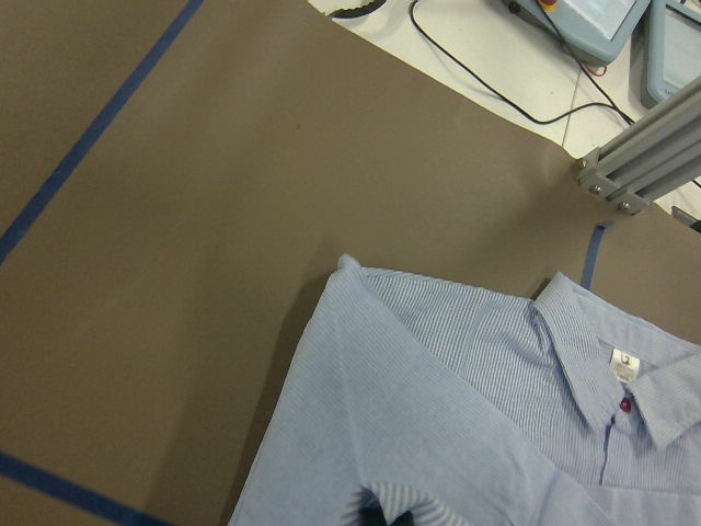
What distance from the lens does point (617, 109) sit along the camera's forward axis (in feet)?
2.284

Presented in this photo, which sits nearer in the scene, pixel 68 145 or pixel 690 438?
pixel 68 145

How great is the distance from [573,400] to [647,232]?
195mm

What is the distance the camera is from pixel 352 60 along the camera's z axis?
44.4cm

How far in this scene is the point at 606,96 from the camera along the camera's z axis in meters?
0.698

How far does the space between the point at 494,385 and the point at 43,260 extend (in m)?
0.318

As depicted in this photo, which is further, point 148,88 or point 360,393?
point 148,88

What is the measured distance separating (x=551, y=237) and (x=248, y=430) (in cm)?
30.0

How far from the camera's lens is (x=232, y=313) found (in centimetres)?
33.9

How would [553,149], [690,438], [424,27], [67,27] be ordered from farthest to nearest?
[424,27], [553,149], [690,438], [67,27]

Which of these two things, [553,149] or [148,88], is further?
[553,149]

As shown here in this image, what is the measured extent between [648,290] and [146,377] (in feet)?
1.391

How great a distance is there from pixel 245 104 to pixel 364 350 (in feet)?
0.687

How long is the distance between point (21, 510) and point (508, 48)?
27.40 inches

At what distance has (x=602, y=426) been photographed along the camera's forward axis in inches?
15.55

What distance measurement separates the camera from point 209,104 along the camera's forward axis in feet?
1.269

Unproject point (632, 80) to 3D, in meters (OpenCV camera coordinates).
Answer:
(0.403, -0.266, 0.728)

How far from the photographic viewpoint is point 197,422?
0.310 m

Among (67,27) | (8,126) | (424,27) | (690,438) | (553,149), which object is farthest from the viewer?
(424,27)

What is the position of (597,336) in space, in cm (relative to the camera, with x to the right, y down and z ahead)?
(20.3, 5.8, 41.9)

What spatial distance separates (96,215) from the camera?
1.093 feet

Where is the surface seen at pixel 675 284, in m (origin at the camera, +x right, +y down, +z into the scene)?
(0.301, 0.017, 0.472)

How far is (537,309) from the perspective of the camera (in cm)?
41.0
